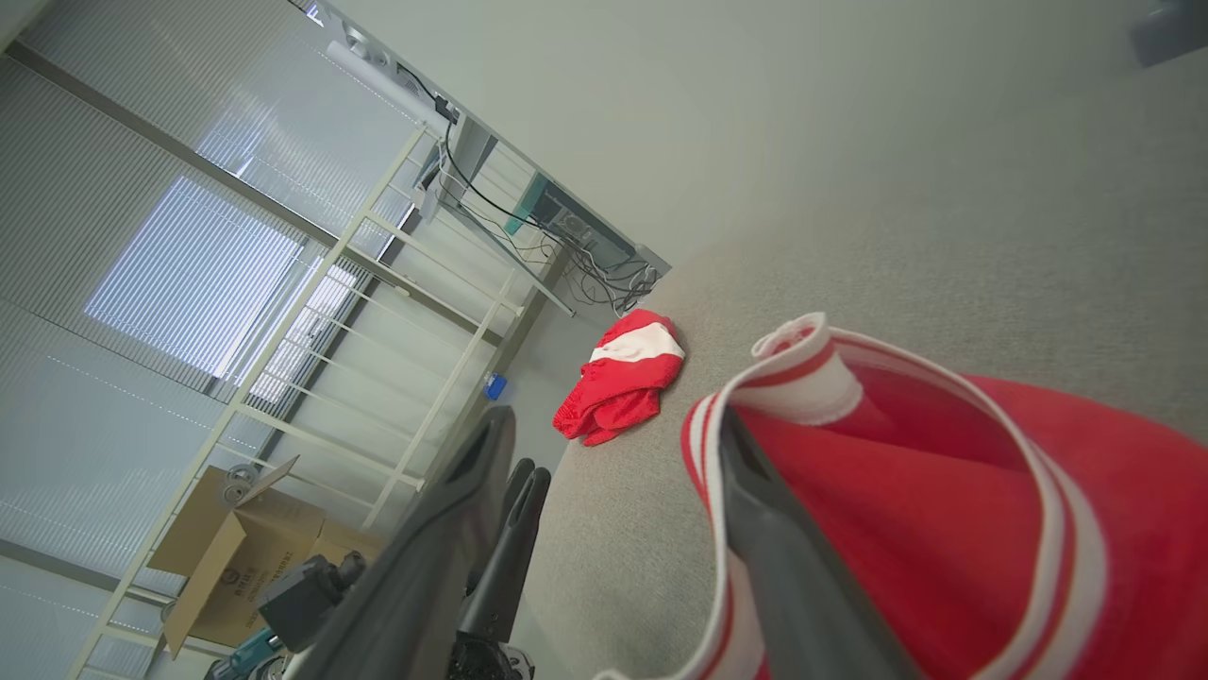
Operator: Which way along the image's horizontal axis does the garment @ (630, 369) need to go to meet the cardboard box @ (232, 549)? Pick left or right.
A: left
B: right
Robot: A
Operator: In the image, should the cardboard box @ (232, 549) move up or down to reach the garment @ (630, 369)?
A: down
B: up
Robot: B
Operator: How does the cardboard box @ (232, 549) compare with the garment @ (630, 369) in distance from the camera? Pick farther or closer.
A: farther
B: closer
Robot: A
